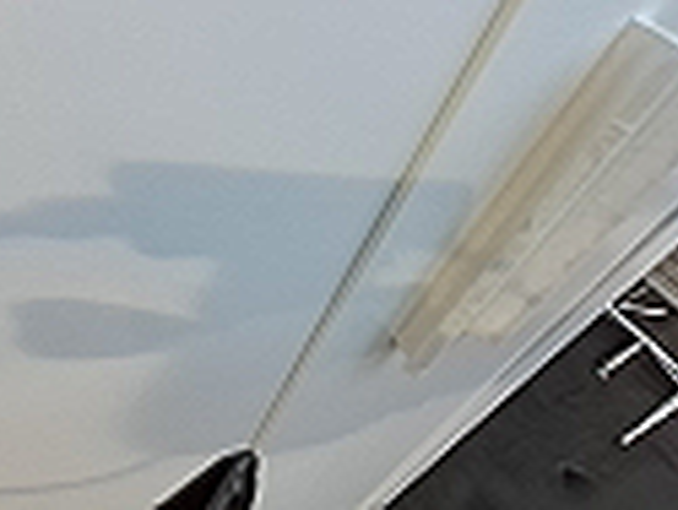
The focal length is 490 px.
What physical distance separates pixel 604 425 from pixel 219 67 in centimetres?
190.3

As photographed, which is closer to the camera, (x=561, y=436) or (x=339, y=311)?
(x=339, y=311)

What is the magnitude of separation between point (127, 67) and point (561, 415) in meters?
1.799

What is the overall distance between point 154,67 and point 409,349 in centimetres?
23.2

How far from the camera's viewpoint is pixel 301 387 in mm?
314

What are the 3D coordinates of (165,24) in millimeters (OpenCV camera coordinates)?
(-40, -53, 111)

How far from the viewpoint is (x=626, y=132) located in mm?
203

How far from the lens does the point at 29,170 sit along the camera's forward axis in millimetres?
119

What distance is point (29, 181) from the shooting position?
0.121 metres

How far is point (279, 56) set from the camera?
0.435ft

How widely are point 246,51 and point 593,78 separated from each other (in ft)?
0.496

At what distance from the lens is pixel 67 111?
0.371 feet

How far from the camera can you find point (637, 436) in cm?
167.9

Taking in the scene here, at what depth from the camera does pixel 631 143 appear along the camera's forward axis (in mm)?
236

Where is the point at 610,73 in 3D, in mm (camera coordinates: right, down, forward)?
(107, -72, 200)

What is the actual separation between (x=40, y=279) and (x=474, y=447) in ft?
4.794

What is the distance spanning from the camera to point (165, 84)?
0.398ft

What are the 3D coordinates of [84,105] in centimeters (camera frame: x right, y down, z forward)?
(-6.1, -3.6, 11.4)
